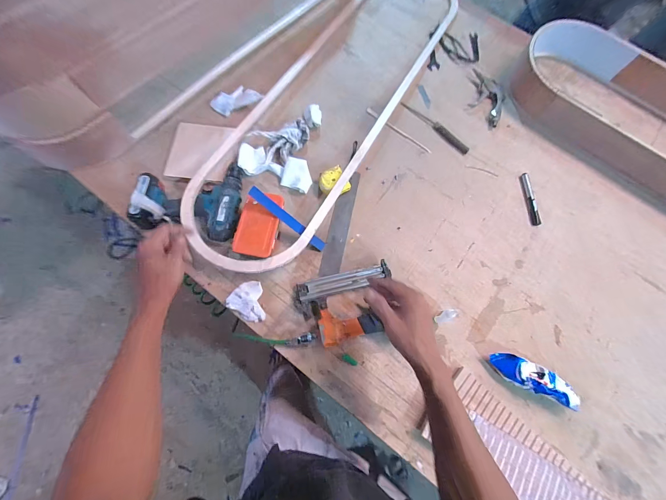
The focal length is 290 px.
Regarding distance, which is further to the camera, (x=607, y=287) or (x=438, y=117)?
(x=438, y=117)

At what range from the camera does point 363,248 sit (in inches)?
26.86

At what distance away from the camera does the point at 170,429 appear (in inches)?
46.98

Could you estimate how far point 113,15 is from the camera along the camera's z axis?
547 millimetres

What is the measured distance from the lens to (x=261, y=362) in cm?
131.8

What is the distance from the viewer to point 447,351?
0.62m

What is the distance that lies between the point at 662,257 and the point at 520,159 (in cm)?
38.7

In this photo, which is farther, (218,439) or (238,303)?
(218,439)

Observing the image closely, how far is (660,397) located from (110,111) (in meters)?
1.31

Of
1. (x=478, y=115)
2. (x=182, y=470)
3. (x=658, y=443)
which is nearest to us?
(x=658, y=443)

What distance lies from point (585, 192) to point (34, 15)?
1.16 metres

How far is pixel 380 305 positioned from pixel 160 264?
0.33 m

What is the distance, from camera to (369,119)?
0.79 metres

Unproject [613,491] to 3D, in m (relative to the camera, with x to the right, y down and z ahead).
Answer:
(0.530, 0.455, 0.552)

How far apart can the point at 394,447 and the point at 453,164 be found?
660 mm

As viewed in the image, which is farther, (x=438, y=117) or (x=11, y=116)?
(x=438, y=117)

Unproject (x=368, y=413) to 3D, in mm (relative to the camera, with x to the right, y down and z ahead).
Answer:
(69, 319, 573)

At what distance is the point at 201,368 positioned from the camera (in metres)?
1.28

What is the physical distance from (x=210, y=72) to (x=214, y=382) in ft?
3.87

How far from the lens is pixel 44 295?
1.33 metres

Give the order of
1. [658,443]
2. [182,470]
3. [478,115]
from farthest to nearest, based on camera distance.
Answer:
[182,470], [478,115], [658,443]

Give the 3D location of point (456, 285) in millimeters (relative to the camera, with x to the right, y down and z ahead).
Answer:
(281, 81, 665)

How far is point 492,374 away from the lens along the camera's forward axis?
0.60m
